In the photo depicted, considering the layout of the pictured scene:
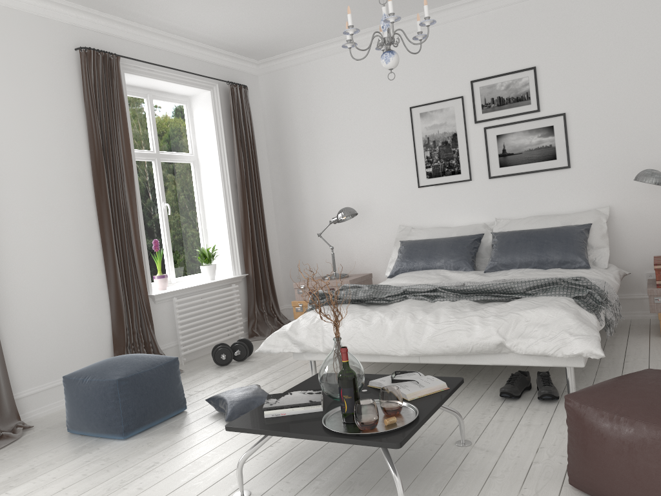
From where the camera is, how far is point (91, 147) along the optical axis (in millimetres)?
4517

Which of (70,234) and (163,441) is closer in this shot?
(163,441)

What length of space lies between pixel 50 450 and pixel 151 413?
59 cm

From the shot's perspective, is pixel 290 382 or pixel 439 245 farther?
pixel 439 245

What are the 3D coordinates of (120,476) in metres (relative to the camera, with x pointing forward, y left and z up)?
(2.82, 1.04, -1.13)

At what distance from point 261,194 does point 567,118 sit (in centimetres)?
316

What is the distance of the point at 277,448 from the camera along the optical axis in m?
2.95

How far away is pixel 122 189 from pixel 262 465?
2.84m

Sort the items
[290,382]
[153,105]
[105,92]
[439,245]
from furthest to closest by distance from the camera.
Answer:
[153,105] → [439,245] → [105,92] → [290,382]

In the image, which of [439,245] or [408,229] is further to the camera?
[408,229]

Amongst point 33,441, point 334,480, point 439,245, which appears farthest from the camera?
point 439,245

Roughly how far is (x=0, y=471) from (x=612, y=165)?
16.3 ft

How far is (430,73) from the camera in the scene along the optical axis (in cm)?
561

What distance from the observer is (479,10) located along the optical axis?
5309 millimetres

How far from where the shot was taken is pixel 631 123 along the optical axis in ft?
15.8

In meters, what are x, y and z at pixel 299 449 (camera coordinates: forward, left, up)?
(2.90, 0.16, -1.02)

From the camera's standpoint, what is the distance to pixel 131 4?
4572 millimetres

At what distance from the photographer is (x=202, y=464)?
2.85m

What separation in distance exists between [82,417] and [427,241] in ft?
10.5

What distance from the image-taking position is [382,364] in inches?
172

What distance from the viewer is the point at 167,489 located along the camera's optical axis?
2.62 meters

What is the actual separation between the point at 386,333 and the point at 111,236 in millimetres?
2404

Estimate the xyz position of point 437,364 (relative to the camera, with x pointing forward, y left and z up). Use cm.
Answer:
(419, -78, -85)
